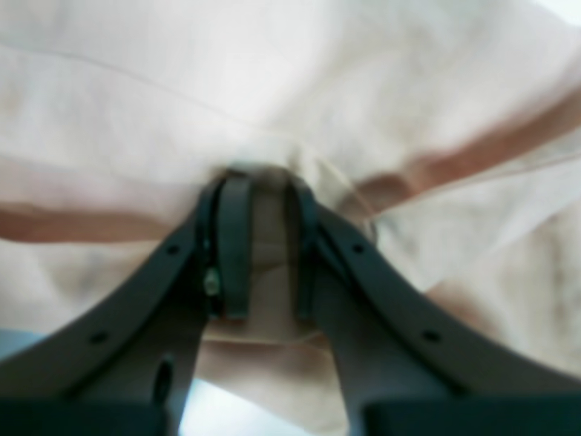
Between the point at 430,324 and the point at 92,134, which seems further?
the point at 92,134

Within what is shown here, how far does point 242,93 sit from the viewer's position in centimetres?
11.2

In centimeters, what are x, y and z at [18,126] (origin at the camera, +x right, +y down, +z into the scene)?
(-9.5, -3.2, 10.9)

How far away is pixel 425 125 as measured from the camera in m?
0.113

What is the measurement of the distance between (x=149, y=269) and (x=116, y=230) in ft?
0.171

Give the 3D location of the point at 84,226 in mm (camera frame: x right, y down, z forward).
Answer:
(-75, 3, 115)

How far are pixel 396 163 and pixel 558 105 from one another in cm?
5.7

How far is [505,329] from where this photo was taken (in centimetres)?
12.3

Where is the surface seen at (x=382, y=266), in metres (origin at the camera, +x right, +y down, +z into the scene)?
(0.021, 0.011, 0.079)

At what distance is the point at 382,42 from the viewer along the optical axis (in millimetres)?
112

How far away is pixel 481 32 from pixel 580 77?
36mm

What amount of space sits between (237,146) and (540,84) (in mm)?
101

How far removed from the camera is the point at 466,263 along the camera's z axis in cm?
11.9

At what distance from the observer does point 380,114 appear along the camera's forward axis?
113 mm

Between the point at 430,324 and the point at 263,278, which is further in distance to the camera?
the point at 263,278

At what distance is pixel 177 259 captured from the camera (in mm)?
80

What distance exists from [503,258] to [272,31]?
0.363 ft

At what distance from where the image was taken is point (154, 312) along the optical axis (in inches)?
2.49

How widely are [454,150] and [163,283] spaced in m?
0.101

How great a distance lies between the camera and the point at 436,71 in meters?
0.112
